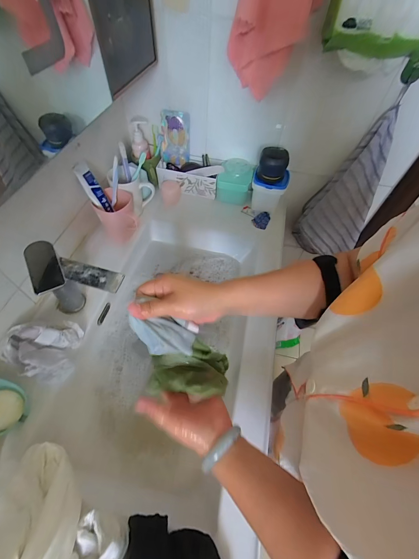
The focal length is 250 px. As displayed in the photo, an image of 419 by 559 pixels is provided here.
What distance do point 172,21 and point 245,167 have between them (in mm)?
361

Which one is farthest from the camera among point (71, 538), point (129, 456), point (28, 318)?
point (28, 318)

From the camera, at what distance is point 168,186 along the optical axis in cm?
74.5

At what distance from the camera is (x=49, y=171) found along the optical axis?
0.532 m

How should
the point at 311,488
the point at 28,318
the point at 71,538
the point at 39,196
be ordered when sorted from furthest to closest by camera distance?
the point at 39,196, the point at 28,318, the point at 71,538, the point at 311,488

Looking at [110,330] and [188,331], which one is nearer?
[188,331]

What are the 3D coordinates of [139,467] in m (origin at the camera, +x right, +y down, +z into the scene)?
(-0.123, 0.329, 0.443)

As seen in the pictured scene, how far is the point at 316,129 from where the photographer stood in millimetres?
647

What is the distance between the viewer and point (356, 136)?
66.7 cm

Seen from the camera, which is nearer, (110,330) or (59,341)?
(59,341)

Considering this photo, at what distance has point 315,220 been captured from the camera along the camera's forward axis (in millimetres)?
757

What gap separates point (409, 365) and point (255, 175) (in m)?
0.596

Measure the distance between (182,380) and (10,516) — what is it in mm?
241

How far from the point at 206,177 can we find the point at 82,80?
1.329 ft

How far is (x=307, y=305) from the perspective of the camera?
35.0cm

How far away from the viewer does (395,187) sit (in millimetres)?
725

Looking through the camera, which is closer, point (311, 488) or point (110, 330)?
point (311, 488)

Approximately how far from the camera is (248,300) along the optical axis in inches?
13.14

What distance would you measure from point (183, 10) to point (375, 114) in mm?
498

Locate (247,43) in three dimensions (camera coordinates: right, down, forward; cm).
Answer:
(7.8, -48.1, 51.4)

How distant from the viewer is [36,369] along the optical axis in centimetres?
44.9

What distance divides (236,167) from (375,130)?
1.135 feet

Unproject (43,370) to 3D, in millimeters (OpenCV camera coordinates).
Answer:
(-298, 164, 454)
